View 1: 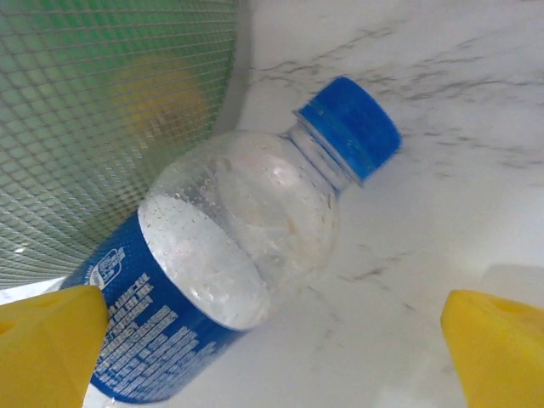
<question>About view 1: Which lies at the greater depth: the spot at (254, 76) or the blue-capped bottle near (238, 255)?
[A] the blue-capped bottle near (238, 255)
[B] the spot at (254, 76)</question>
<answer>[B] the spot at (254, 76)</answer>
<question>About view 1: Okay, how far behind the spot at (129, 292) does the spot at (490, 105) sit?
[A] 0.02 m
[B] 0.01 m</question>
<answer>[A] 0.02 m</answer>
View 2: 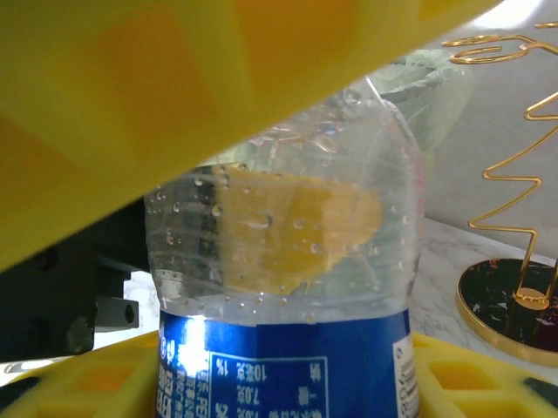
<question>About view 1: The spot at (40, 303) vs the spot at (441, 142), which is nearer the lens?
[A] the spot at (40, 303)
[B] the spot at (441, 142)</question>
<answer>[A] the spot at (40, 303)</answer>
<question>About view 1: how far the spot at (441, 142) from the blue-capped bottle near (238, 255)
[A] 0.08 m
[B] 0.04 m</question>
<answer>[A] 0.08 m</answer>
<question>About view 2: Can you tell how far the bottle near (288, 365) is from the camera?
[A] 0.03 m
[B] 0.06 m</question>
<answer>[B] 0.06 m</answer>
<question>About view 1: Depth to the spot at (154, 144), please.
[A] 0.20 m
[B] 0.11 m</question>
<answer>[B] 0.11 m</answer>
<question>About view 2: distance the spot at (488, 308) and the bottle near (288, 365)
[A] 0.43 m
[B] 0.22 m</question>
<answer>[A] 0.43 m</answer>
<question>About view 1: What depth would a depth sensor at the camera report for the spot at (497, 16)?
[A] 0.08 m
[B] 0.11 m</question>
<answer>[B] 0.11 m</answer>
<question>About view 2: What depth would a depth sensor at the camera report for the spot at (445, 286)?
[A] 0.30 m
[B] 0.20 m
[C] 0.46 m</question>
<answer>[C] 0.46 m</answer>
